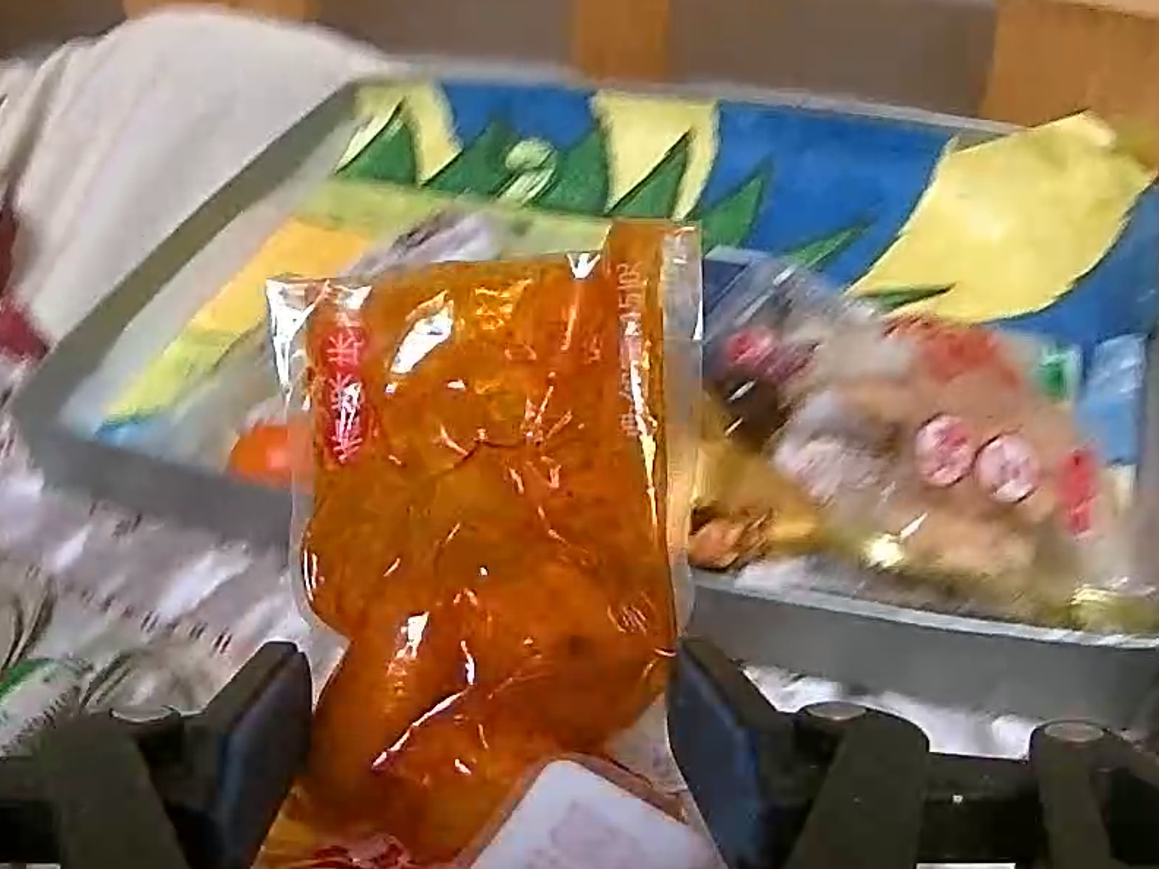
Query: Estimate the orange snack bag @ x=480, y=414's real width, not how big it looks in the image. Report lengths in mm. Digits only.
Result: 53
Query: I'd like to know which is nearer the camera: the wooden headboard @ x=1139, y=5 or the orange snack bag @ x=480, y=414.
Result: orange snack bag
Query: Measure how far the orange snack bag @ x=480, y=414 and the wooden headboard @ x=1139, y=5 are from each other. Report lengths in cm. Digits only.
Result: 39.2
